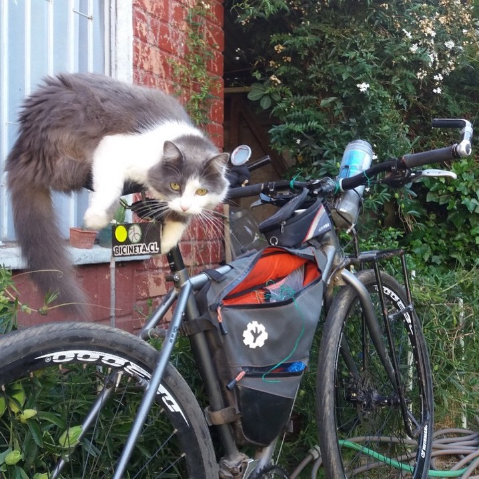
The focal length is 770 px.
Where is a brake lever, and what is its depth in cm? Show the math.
Position in the image: (272, 199)
Opposite edges: (249, 205), (293, 196)
Apparent span = sqrt((293 - 249)**2 + (205 - 196)**2) = 45 px
Actual span ~ 11.4 cm
Distance = focal length * actual span / apparent span = 770 * 11.4 / 45 = 195.1 cm
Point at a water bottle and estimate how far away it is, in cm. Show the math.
Position in the image: (347, 170)
Opposite edges: (343, 227), (360, 139)
Apparent span = sqrt((360 - 343)**2 + (227 - 139)**2) = 90 px
Actual span ~ 24.2 cm
Distance = focal length * actual span / apparent span = 770 * 24.2 / 90 = 207.0 cm
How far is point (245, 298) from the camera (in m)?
1.721
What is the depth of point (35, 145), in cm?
152.5
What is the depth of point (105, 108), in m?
1.550
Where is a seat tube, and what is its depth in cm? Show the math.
Position in the image: (203, 354)
Opposite edges: (173, 248), (233, 458)
Apparent span = sqrt((233 - 173)**2 + (458 - 248)**2) = 218 px
Actual span ~ 47.9 cm
Distance = focal length * actual span / apparent span = 770 * 47.9 / 218 = 169.2 cm
